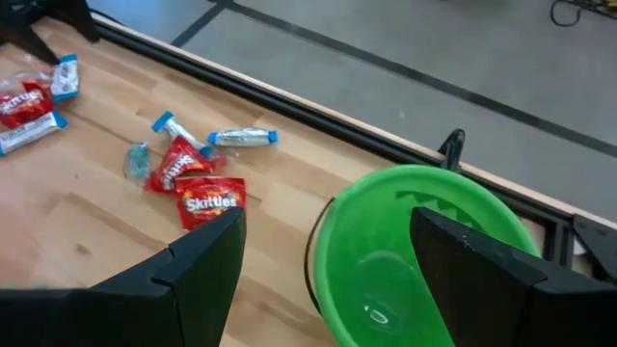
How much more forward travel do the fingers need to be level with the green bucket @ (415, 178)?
15.3 cm forward.
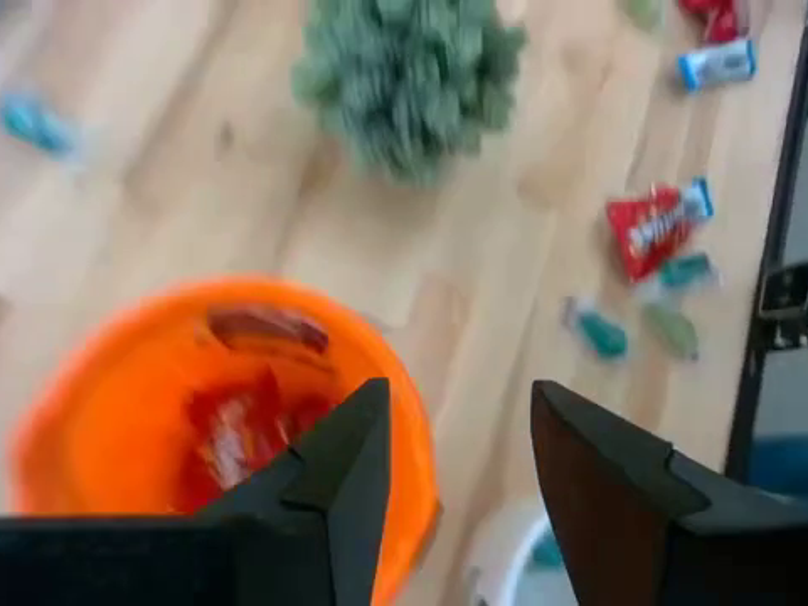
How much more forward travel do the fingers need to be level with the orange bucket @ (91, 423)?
11.2 cm forward.
